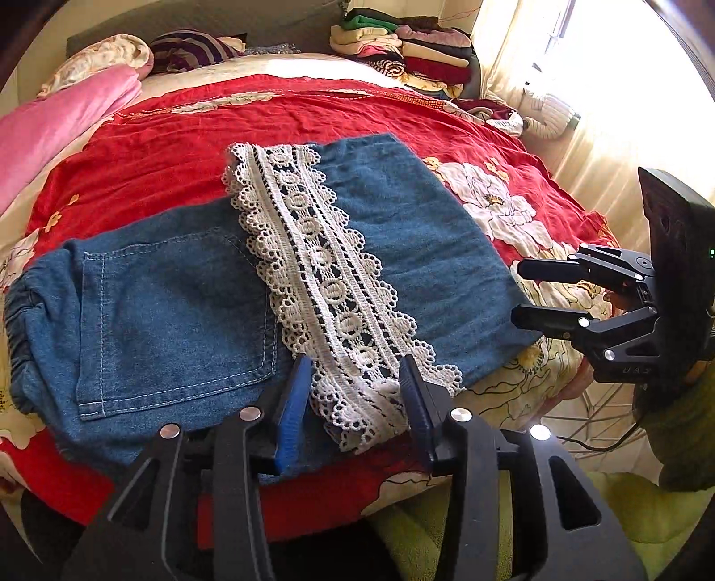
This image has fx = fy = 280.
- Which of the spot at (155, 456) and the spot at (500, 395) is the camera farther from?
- the spot at (500, 395)
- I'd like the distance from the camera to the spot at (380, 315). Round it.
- roughly 15cm
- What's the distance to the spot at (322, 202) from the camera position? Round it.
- roughly 17cm
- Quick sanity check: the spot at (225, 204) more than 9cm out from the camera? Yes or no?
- yes
